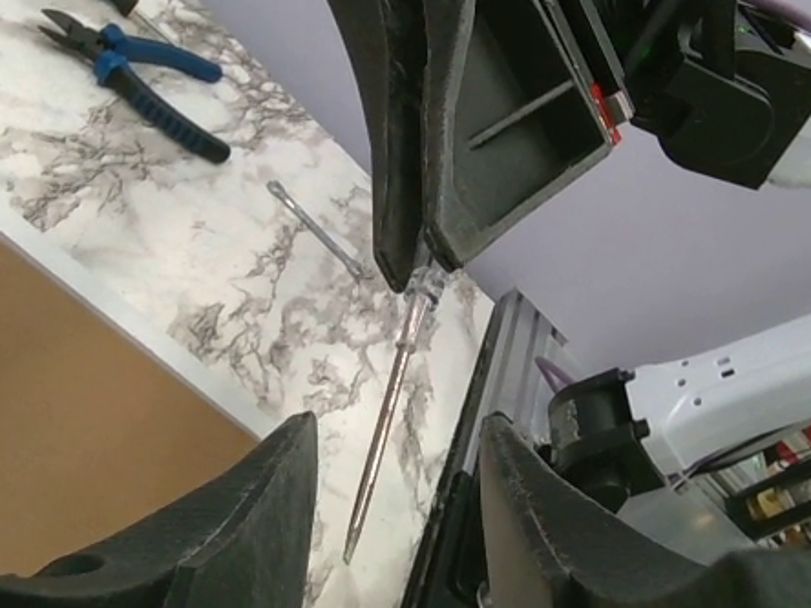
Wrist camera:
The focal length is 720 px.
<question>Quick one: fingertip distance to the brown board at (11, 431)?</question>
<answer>About 9.8 inches</answer>
